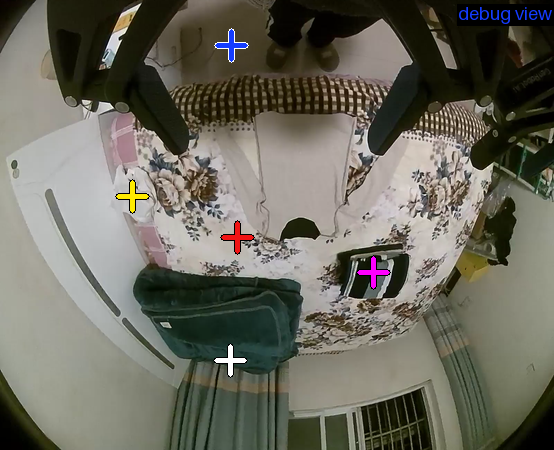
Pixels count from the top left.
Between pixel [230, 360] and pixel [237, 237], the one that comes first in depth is pixel [237, 237].
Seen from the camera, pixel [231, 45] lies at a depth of 86.0cm.
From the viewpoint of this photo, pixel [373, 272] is 81.0cm away.
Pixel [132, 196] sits 75.2cm from the camera.
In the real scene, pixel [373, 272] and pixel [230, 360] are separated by 107.2cm, point to point.
